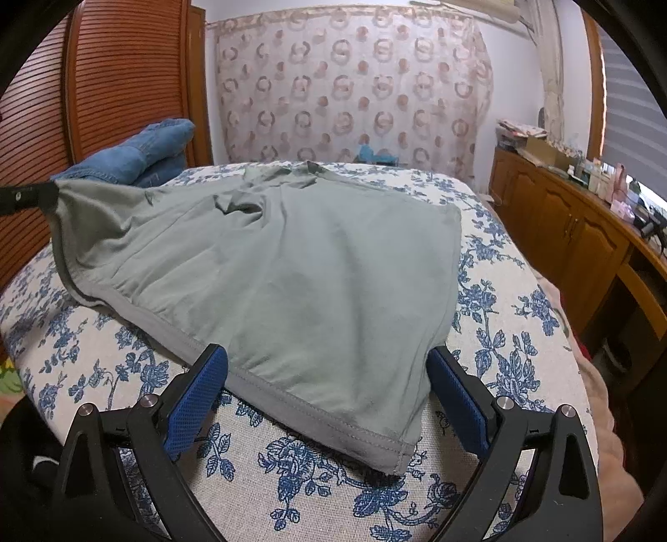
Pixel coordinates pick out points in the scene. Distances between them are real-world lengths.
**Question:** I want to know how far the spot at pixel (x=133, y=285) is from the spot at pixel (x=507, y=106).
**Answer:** 243.6 cm.

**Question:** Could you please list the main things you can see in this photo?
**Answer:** I can see a grey-green garment, a bed with a floral cover, folded blue fabric, a patterned curtain, wooden cabinets, a slatted wooden door, a window blind and gripper jaws.

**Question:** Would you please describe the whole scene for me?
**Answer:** This is a bedroom where a grey-green garment is spread out on a bed with a blue and white floral cover, and a dark gripper is holding one edge of it at the left. Another pair of gripper jaws with blue pads reaches in from the bottom of the view. Behind the bed are a pale curtain with a ring pattern and a wooden cabinet with assorted items on top.

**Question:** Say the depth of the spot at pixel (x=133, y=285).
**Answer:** 16.2 cm.

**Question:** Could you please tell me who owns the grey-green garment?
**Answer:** Sorry, the photo can't show that.

